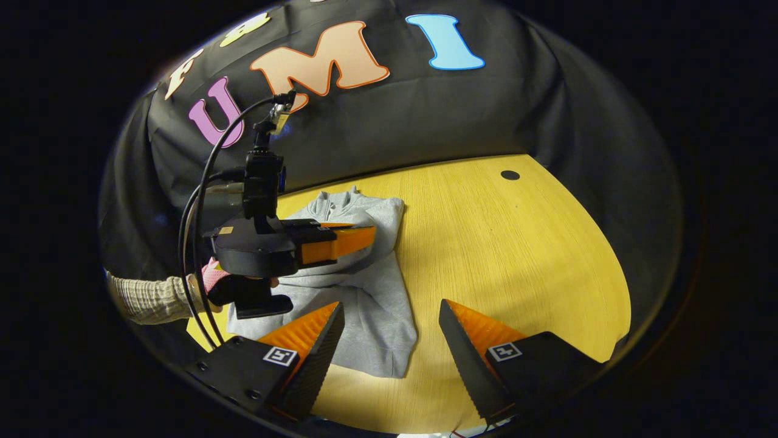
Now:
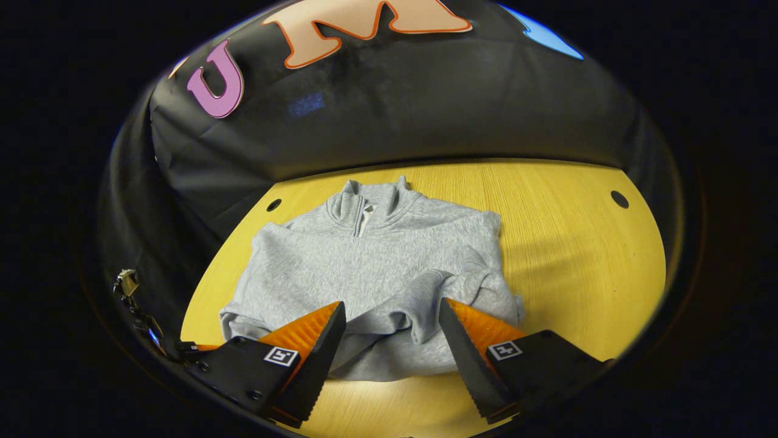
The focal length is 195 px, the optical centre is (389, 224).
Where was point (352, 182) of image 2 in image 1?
[323, 193]
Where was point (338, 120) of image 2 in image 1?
[310, 152]
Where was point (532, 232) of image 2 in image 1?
[424, 204]
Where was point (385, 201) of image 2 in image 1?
[342, 201]
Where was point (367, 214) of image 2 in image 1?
[332, 210]
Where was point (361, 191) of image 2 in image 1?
[329, 197]
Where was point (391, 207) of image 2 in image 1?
[344, 203]
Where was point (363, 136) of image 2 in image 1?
[327, 162]
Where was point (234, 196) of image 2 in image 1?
[230, 212]
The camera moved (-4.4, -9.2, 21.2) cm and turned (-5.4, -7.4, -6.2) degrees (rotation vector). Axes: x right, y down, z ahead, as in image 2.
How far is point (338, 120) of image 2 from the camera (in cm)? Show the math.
Match in image 1: (310, 152)
Lens distortion: too large to triangulate
Depth by eye ≈ 35.1 cm
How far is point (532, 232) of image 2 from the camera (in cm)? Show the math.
Match in image 1: (424, 204)
Lens distortion: too large to triangulate
Depth by eye ≈ 20.8 cm
